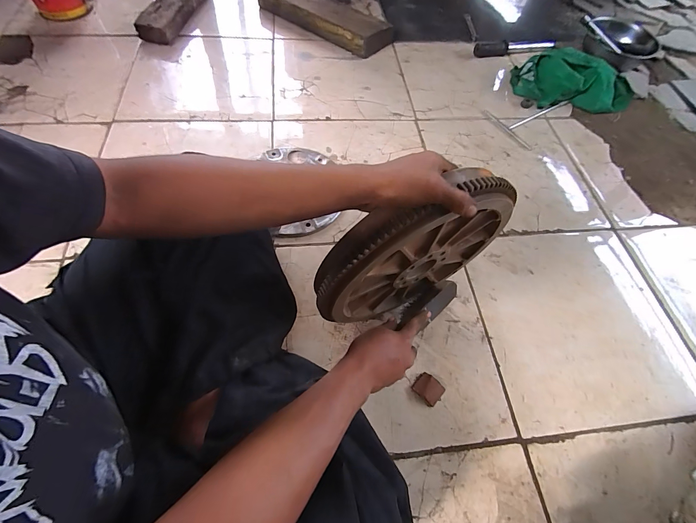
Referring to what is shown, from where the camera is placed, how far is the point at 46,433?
270 mm

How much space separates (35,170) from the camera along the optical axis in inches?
9.34

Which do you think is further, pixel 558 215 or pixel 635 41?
pixel 635 41

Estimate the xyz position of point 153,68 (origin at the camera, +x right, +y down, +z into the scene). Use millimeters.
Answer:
(-567, -562, 923)

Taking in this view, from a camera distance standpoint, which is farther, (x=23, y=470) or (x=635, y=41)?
(x=635, y=41)

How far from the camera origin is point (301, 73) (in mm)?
983

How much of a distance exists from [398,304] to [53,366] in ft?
1.565

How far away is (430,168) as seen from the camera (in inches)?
12.75

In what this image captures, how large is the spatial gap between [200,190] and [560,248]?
0.753m

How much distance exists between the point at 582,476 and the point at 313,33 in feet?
4.455

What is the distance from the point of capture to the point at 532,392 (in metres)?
0.561

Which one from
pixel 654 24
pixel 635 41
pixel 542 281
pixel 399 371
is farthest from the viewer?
pixel 654 24

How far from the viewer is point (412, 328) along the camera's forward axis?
47.8cm

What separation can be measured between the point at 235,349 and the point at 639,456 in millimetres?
672

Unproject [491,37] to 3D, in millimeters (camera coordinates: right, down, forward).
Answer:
(639, -998, 1412)

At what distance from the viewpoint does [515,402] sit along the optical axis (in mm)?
551

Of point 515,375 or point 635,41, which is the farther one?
point 635,41

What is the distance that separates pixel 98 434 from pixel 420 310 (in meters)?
0.429

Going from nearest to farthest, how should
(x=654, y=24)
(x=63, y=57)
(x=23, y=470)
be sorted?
(x=23, y=470)
(x=63, y=57)
(x=654, y=24)

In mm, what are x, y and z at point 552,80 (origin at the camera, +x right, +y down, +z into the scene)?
(609, -538, 943)

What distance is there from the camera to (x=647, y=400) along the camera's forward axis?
560 millimetres

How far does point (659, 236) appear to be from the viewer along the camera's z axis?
2.441 ft

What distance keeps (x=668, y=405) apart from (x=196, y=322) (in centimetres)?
80.0
